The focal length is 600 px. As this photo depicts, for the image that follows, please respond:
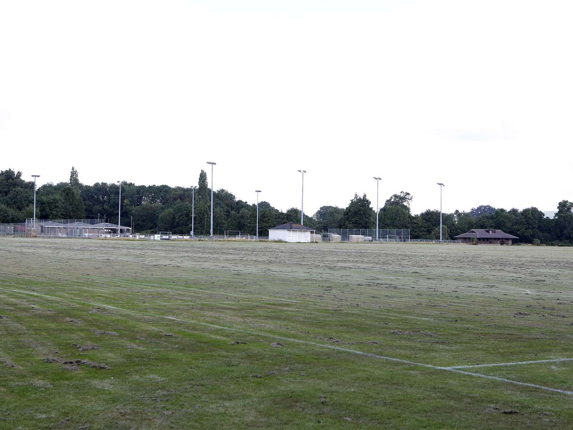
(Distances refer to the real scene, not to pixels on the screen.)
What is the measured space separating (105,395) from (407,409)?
3456 mm

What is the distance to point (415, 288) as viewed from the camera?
69.1ft

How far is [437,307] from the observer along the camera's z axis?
1569 centimetres

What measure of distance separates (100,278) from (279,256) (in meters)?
24.9

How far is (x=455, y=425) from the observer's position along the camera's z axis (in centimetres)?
612

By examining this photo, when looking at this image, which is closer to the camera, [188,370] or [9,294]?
[188,370]

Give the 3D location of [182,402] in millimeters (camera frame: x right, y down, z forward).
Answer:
(-1186, 2127, 6735)

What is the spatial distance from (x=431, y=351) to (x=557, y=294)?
39.9 feet

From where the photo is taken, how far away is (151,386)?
7333 millimetres

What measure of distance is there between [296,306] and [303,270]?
47.2 feet

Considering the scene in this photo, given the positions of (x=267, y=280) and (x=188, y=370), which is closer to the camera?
(x=188, y=370)

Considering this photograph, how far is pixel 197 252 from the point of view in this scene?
167 ft

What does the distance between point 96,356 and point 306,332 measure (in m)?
4.14

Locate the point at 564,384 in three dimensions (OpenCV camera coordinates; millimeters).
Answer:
(3622, 2209, 7848)

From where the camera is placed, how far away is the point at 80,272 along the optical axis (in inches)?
994

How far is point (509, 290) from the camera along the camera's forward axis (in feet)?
68.8

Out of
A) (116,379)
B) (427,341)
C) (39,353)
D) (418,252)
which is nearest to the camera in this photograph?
(116,379)

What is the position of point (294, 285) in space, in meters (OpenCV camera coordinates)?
(0.28, 2.52, 21.37)

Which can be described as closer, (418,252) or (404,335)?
(404,335)

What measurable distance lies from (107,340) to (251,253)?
4056 centimetres

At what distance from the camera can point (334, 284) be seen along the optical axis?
22.3 meters

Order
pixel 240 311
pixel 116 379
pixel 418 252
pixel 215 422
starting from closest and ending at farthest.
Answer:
pixel 215 422, pixel 116 379, pixel 240 311, pixel 418 252

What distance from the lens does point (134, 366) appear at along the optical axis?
27.3ft
